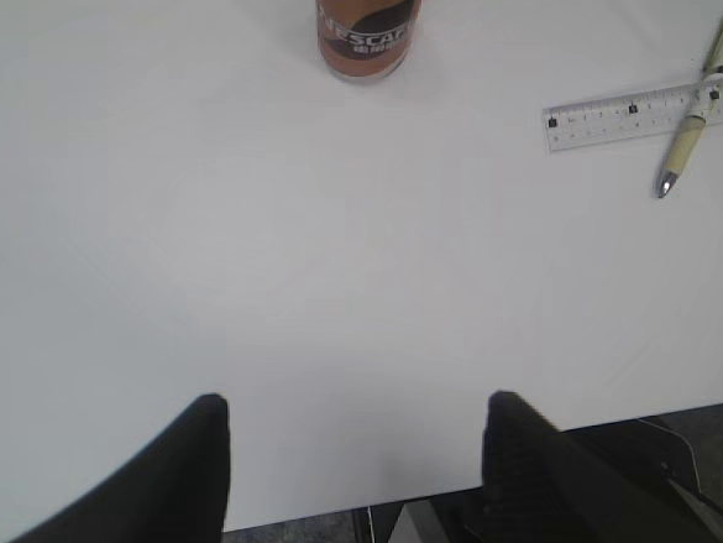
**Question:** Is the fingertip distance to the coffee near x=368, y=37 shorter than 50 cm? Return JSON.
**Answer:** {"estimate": true}

